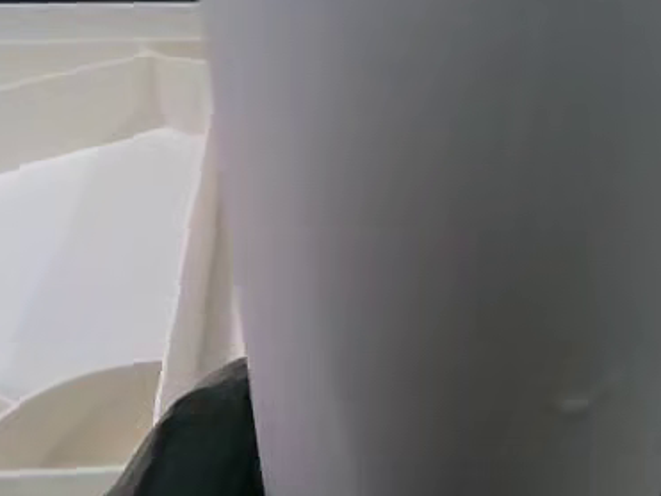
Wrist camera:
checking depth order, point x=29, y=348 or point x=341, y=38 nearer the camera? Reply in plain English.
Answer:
In the comparison between point x=29, y=348 and point x=341, y=38, the closer to the camera is point x=341, y=38.
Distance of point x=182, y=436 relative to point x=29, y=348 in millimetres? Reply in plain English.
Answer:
The 3D distance between point x=29, y=348 and point x=182, y=436 comes to 212 mm.
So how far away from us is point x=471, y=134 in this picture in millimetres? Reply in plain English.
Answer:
Point x=471, y=134 sits 48 mm from the camera.
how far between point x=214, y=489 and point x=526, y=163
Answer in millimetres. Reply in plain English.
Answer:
The straight-line distance between point x=214, y=489 and point x=526, y=163 is 37 mm.
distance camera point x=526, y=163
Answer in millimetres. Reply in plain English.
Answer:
Seen from the camera, point x=526, y=163 lies at a depth of 49 mm.
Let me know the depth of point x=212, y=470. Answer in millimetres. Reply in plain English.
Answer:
The estimated depth of point x=212, y=470 from the camera is 62 mm.
